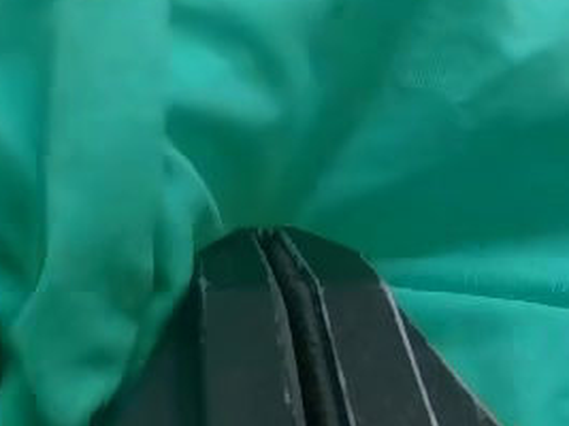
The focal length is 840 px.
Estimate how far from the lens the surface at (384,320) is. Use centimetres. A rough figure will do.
7 centimetres
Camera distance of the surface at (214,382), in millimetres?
65 millimetres
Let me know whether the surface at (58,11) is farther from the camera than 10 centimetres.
no
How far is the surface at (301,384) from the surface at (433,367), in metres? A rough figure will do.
0.01 metres
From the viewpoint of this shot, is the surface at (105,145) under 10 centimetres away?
yes
